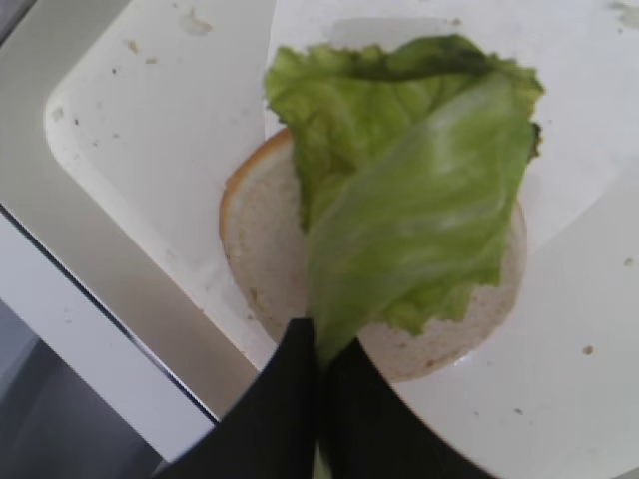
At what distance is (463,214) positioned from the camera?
9.5 cm

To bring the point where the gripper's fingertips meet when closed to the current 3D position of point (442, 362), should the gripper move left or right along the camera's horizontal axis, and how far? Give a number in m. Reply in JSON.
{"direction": "right", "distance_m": 0.040}

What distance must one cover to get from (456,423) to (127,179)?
0.150 metres

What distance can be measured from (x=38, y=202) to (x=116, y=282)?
3.6 centimetres

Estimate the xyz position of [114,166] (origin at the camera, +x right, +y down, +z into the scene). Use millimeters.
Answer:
(-72, -20, 170)

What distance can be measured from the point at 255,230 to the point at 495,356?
0.095 meters

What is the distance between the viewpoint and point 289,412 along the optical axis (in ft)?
0.256

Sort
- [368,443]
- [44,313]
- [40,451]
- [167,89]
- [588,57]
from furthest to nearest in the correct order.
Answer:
[40,451] > [44,313] > [167,89] > [588,57] > [368,443]

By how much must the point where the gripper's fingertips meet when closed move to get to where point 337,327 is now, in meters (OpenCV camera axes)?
(0.004, -0.010, -0.010)

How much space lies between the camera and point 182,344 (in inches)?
6.89

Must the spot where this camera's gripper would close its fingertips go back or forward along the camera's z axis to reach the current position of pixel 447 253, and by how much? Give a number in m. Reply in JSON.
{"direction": "back", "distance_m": 0.022}

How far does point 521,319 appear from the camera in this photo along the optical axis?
16.6cm

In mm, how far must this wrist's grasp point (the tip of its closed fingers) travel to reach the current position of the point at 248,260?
52

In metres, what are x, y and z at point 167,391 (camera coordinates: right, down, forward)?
(-0.065, 0.070, 0.204)

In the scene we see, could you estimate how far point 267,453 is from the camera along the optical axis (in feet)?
0.218

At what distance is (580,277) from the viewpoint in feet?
0.519

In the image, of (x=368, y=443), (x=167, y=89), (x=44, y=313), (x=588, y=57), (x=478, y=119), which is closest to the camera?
(x=368, y=443)

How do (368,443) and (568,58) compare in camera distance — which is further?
(568,58)

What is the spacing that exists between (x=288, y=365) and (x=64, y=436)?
344mm

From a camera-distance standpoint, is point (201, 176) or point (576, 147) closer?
point (576, 147)

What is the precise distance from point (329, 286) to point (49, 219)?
107 millimetres

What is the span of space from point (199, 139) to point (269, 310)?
6.2cm

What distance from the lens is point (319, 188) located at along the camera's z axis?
0.384 feet

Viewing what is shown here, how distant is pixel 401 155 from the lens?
9.6 centimetres

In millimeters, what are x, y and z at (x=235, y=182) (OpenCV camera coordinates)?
(-27, -13, 153)

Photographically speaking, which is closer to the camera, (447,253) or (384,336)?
(447,253)

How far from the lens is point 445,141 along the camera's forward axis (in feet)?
0.303
